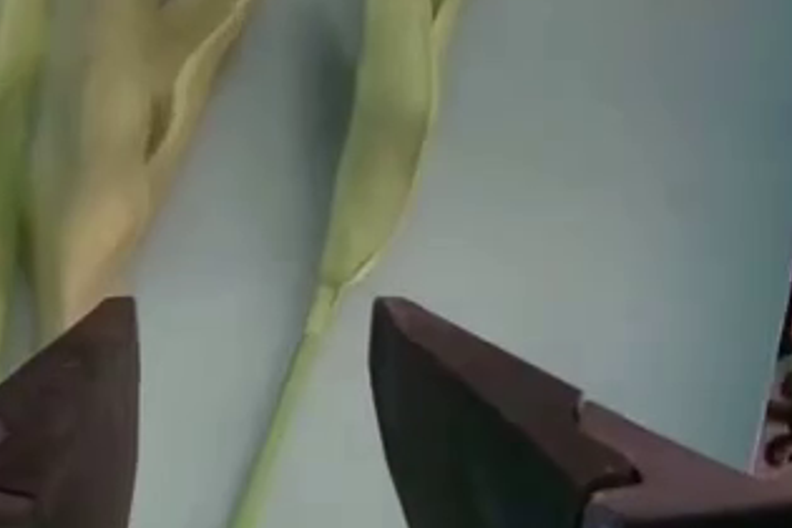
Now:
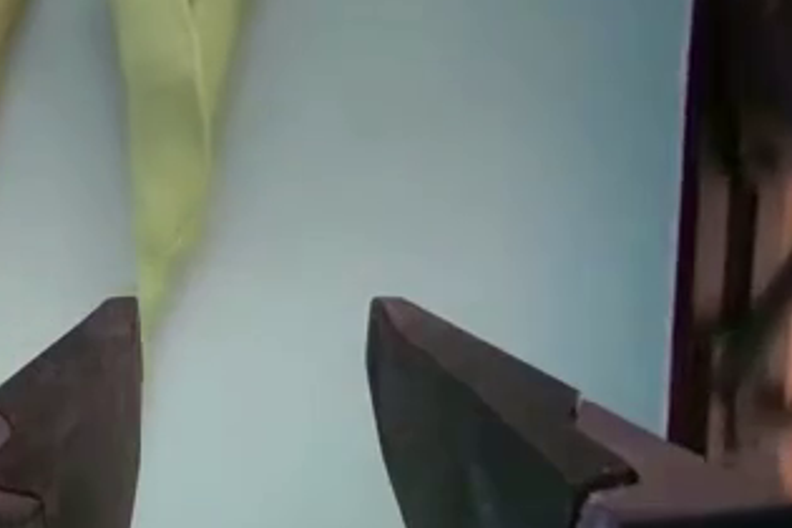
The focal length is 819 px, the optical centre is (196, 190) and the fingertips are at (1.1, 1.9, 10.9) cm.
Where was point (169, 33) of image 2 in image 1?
[412, 64]
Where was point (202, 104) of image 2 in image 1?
[426, 132]
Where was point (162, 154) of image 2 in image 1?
[371, 181]
